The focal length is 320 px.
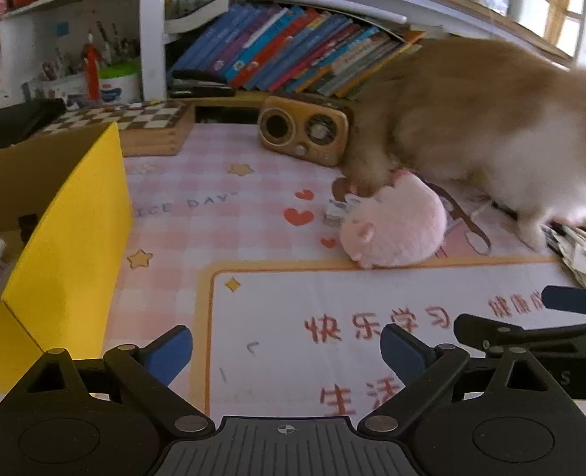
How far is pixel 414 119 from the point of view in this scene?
0.415m

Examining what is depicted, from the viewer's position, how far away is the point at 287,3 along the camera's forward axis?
0.510 meters

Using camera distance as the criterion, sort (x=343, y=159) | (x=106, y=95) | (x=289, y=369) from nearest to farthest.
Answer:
1. (x=289, y=369)
2. (x=343, y=159)
3. (x=106, y=95)

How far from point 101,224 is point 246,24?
0.504 meters

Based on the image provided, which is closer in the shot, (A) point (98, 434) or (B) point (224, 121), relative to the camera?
(A) point (98, 434)

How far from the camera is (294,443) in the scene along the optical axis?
0.053 meters

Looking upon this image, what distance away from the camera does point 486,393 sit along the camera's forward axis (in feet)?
0.205

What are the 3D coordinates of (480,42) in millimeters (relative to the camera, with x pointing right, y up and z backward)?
(273, 288, -351)

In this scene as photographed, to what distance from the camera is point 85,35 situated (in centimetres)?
61.2

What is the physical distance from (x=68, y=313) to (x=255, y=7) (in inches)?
23.84

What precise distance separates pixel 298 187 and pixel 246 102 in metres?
0.262

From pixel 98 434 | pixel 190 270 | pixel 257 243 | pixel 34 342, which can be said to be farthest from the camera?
pixel 257 243

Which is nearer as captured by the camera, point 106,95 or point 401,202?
point 401,202

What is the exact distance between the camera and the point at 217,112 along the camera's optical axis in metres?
0.585

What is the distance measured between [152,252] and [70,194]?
129 millimetres

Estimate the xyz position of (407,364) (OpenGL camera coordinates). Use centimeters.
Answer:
(4.3, -4.6, -10.8)

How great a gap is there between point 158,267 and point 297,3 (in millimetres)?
546

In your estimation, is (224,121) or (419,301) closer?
(419,301)

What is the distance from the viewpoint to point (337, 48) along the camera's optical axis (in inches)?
22.23

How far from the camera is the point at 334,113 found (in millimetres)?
413

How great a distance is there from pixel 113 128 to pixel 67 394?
0.837ft

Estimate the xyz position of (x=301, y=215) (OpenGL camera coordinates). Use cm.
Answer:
(1.0, 2.5, -36.3)

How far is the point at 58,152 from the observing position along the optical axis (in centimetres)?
24.8
